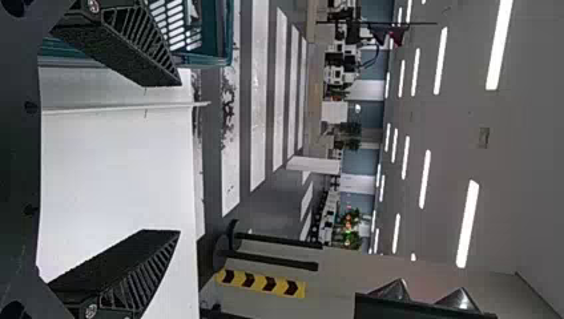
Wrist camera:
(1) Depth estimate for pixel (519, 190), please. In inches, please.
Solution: 108.5
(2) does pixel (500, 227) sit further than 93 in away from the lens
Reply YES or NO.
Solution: YES
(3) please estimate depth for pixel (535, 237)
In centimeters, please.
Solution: 247.1
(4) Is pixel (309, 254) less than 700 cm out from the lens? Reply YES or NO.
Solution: YES
